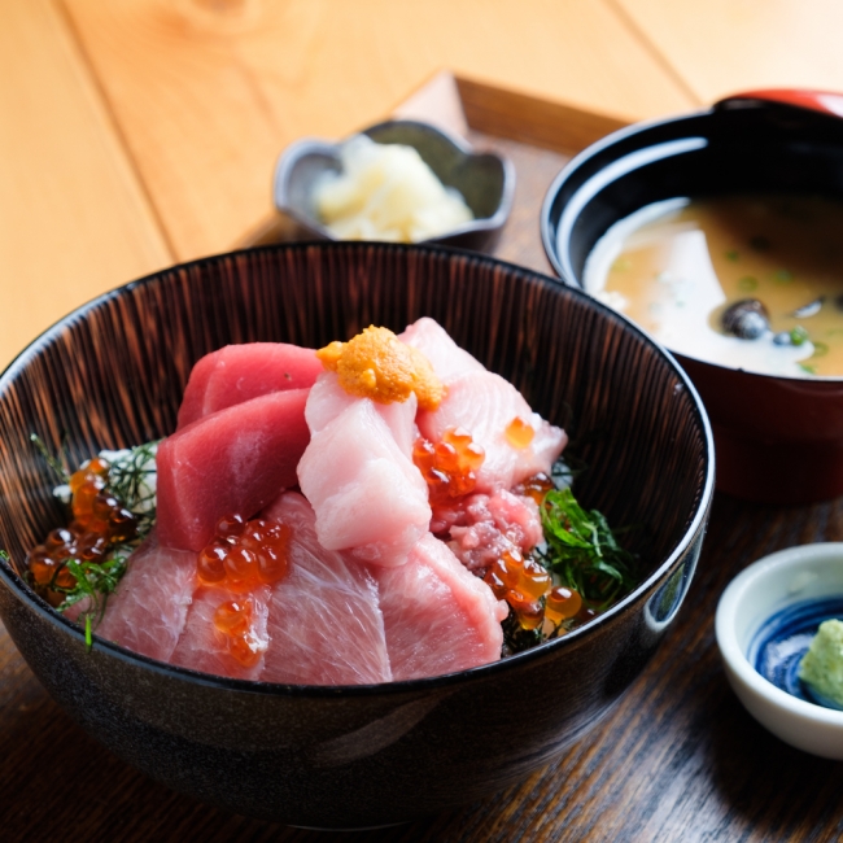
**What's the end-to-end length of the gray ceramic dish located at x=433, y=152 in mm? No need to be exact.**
The real-world length of the gray ceramic dish located at x=433, y=152 comes to approximately 91 millimetres.

